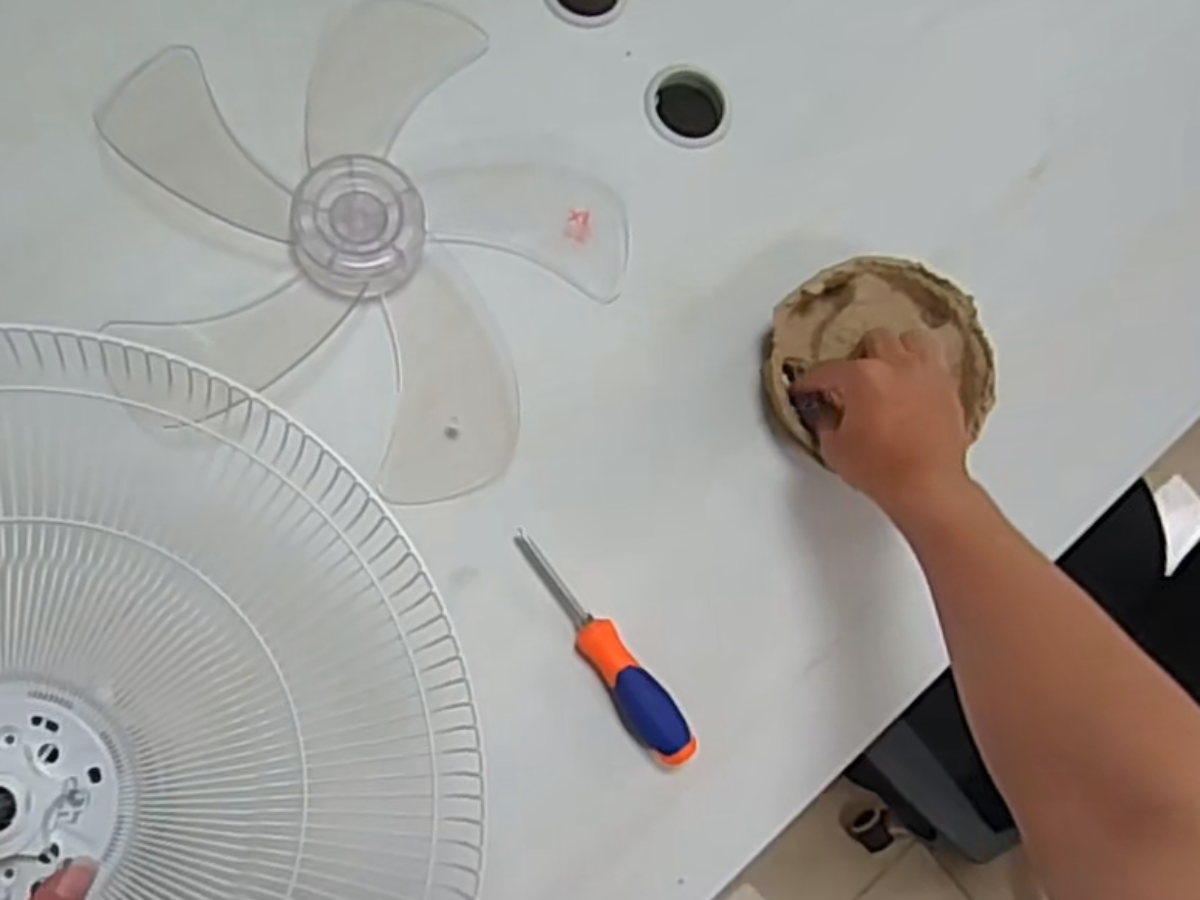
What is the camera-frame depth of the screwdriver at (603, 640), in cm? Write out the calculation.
Edge pixels: (523, 533), (679, 765)
True span parallel to the image plane ≈ 18.9 cm
Span in pixels = √((679 - 523)² + (765 - 533)²) = 280 px
Focal length ≈ 960 px
Distance = focal length × true span / span in pixels = 960 × 18.9 / 280 = 64.8 cm
